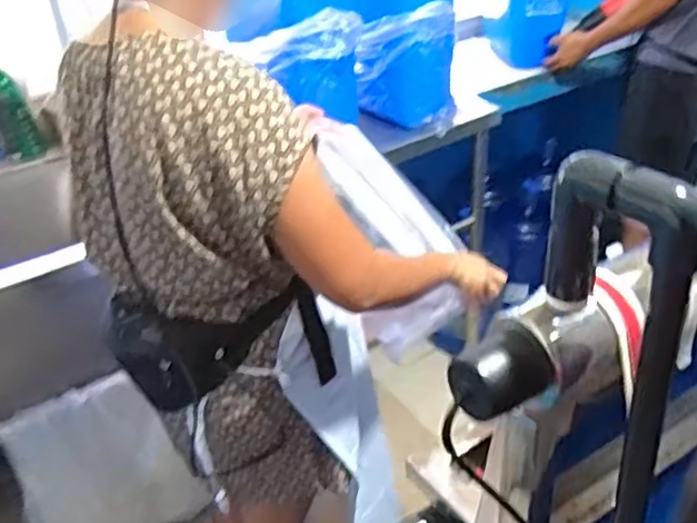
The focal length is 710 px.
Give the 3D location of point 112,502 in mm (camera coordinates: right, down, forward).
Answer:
(-459, 472, 1417)

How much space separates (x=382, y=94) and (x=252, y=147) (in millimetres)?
879

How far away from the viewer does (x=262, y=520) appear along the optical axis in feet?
3.81

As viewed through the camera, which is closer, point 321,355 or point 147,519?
point 321,355

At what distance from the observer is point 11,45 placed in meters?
1.62

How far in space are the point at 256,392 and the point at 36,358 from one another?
656 millimetres

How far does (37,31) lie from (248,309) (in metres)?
1.09

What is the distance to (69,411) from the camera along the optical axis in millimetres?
1351

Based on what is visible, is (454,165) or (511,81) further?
(454,165)

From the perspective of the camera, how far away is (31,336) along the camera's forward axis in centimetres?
140.0

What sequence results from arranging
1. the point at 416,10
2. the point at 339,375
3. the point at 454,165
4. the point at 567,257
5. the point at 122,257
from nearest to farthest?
the point at 567,257 → the point at 122,257 → the point at 339,375 → the point at 416,10 → the point at 454,165

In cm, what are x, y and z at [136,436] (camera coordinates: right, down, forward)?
(-41.3, 34.3, 141.7)

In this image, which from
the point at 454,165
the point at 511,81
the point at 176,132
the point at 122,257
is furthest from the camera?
the point at 454,165

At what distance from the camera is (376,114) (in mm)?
1632

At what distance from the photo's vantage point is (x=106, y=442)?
139.1 centimetres

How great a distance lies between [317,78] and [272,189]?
69.8 centimetres

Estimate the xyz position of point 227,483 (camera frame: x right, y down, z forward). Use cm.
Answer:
(-18.4, 34.0, 109.6)

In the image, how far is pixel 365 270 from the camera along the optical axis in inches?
34.04

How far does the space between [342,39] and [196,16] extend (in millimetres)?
582

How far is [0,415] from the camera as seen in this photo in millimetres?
1414

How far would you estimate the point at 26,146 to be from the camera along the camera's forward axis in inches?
63.40

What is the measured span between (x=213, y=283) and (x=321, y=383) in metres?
0.24

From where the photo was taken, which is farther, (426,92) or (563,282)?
(426,92)
